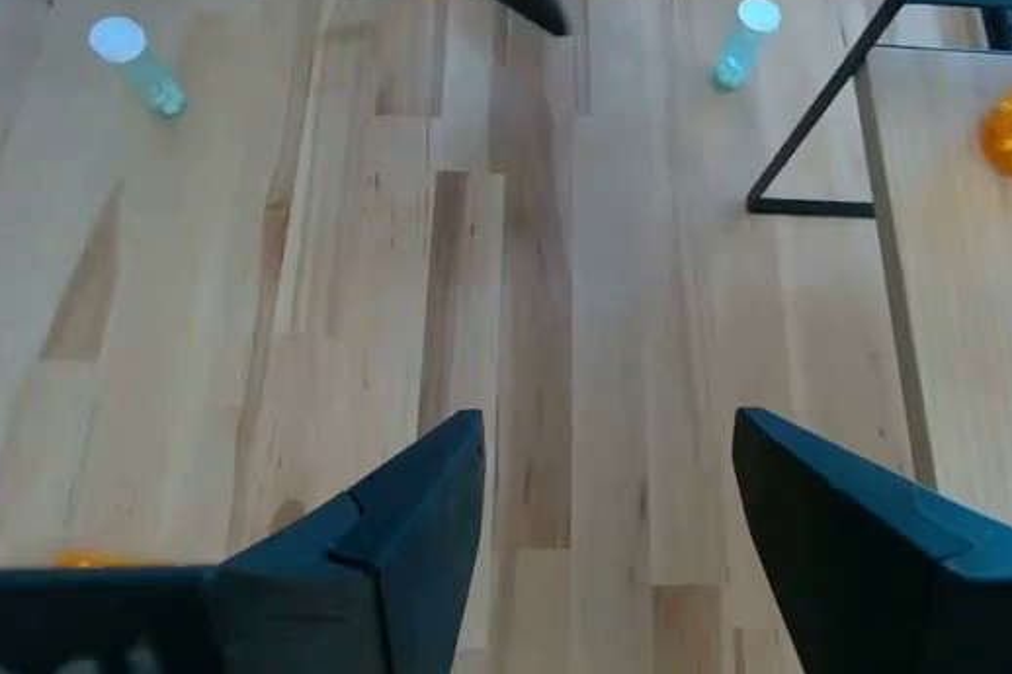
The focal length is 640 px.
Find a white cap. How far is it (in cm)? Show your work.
Location: (120, 40)
Edges: (93, 47), (143, 30)
Size in pixels = sqrt((143 - 93)^2 + (47 - 30)^2) = 53 px
Actual size ≈ 2.8 cm
Depth = focal length * actual size / size in pixels = 640 * 2.8 / 53 = 33.8 cm
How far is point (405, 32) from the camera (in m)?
0.432
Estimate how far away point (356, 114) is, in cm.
41.1
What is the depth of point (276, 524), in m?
0.335
